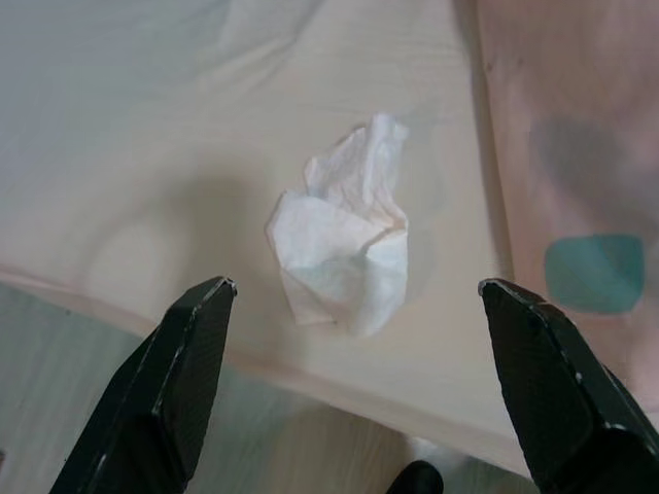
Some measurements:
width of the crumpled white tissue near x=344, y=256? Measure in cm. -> Approximately 9.1cm.
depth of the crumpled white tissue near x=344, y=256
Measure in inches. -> Roughly 10.3in from the viewpoint.
